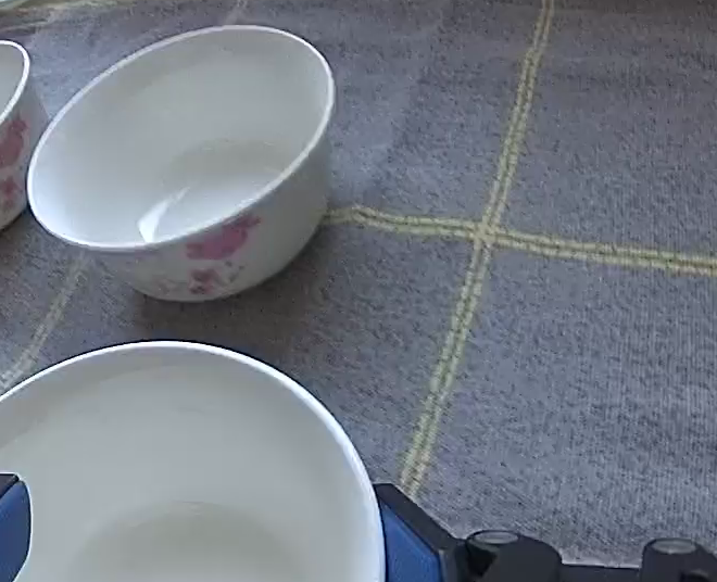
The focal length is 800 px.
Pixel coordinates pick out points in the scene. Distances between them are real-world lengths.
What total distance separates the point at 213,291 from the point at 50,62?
242 millimetres

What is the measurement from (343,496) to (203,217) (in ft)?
0.612

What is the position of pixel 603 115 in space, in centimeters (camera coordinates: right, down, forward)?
(9.6, -6.7, 29.9)

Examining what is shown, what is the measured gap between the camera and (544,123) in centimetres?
30.3

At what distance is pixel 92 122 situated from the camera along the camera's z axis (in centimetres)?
29.4

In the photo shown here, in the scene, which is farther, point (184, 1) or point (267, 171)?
point (184, 1)

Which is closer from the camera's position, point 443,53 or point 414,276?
point 414,276

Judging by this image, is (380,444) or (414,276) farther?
(414,276)

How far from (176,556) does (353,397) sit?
9.5 centimetres

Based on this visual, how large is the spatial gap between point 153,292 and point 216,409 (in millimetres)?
114

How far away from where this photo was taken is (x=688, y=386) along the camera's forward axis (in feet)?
0.739

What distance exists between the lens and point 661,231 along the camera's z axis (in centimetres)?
26.1

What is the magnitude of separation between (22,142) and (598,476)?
0.253 metres

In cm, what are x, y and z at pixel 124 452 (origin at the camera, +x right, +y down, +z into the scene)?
(-5.0, 3.5, 16.8)

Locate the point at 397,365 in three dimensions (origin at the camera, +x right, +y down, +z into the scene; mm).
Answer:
(12, 23, 252)

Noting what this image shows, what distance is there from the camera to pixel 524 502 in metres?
0.215

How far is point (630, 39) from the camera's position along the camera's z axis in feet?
1.055

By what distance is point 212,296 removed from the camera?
268mm

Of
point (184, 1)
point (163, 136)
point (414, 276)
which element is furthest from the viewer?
point (184, 1)

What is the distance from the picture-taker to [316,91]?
0.887 feet

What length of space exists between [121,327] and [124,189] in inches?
2.14

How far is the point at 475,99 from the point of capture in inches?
12.61

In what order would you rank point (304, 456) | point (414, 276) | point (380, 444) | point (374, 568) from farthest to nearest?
point (414, 276)
point (380, 444)
point (304, 456)
point (374, 568)
